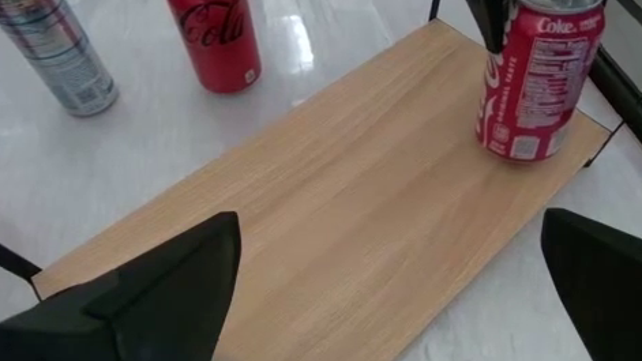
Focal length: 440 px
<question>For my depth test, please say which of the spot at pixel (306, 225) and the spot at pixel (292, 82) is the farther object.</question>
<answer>the spot at pixel (292, 82)</answer>
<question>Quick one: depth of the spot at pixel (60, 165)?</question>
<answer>~42 centimeters</answer>
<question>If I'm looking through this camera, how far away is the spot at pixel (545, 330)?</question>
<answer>~32 centimeters</answer>
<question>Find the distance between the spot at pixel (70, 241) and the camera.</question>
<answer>~37 centimeters</answer>
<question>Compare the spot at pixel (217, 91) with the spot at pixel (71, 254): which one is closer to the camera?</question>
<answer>the spot at pixel (71, 254)</answer>
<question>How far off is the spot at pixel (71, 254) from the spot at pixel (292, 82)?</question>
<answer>~26 centimeters</answer>
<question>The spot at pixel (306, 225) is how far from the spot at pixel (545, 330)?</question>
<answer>~19 centimeters</answer>
